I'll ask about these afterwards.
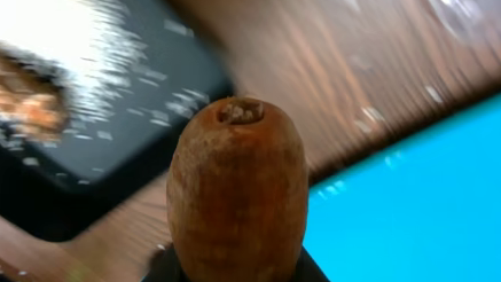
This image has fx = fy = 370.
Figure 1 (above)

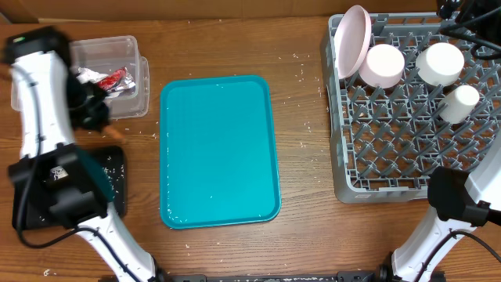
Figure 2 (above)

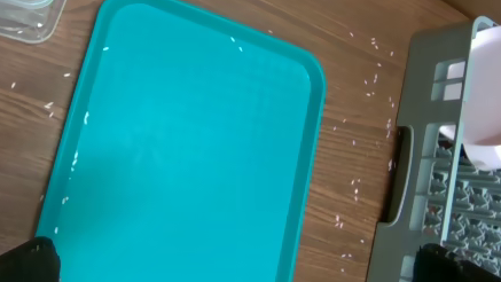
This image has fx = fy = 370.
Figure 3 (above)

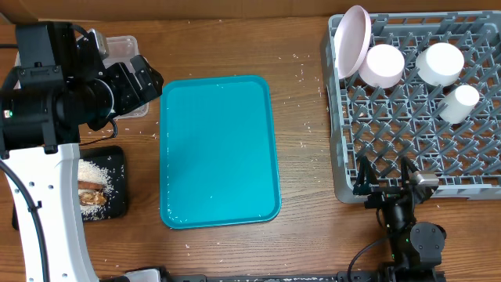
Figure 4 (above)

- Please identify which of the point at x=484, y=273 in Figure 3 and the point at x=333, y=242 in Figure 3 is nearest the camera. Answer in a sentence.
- In the depth comparison of the point at x=484, y=273 in Figure 3 and the point at x=333, y=242 in Figure 3, the closer one is the point at x=484, y=273 in Figure 3.
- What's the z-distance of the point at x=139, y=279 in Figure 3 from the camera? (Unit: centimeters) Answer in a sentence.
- The point at x=139, y=279 in Figure 3 sits 41 centimetres from the camera.
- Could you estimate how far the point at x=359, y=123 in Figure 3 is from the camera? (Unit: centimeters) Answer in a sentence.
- The point at x=359, y=123 in Figure 3 is at a depth of 56 centimetres.
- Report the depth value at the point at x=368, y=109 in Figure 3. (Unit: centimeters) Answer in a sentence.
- The camera sees the point at x=368, y=109 in Figure 3 at a depth of 57 centimetres.
